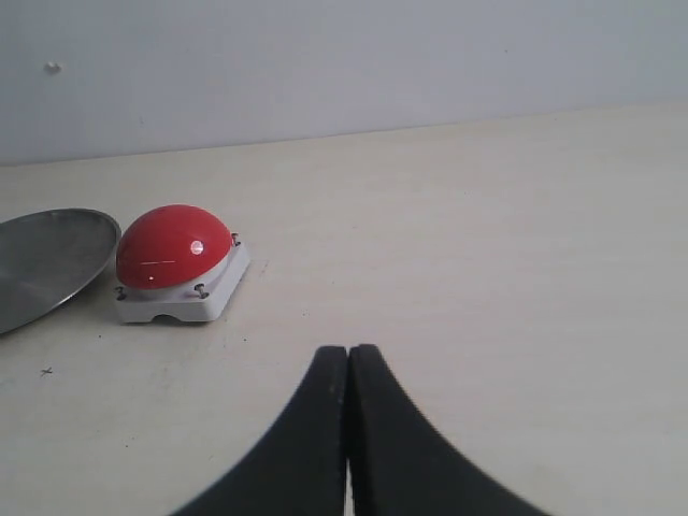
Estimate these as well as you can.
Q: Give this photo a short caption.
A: Red dome button beside a metal dish
Q: Could you work out how far sideways the hand must move to line up with the red button at <171, 246>?
A: Left by 12.9 cm.
Q: In the direction the gripper is pointing, how far off is the red button at <171, 246>?
A: 27.7 cm.
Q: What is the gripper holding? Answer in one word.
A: Nothing
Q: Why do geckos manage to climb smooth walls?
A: Their toe pads are covered in tiny hairs that cling to surfaces.
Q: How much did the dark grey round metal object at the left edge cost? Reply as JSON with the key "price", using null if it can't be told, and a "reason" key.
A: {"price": null, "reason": "The photo doesn't show what it cost."}
